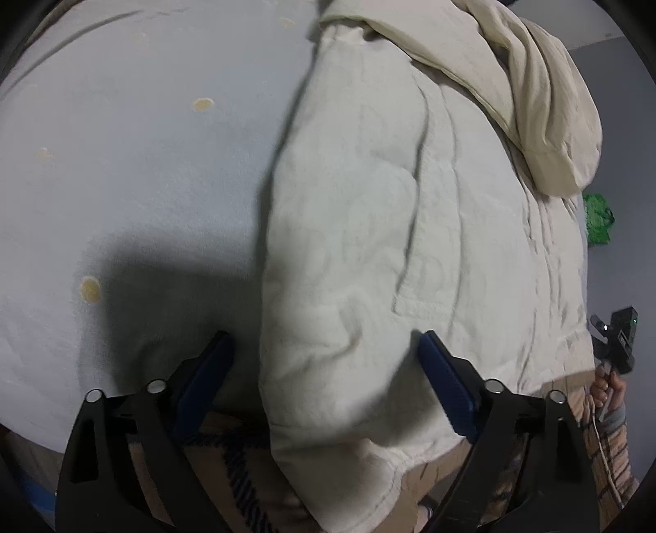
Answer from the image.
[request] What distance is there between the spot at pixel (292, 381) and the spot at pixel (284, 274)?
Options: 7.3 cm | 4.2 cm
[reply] 4.2 cm
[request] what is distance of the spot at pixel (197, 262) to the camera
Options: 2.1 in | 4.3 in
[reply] 4.3 in
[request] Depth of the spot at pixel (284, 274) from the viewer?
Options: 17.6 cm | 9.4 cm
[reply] 9.4 cm
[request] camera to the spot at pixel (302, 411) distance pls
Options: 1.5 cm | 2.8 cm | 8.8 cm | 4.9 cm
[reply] 8.8 cm
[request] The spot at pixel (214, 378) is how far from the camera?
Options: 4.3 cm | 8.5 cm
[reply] 8.5 cm
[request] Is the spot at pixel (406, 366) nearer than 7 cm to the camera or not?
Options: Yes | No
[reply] No
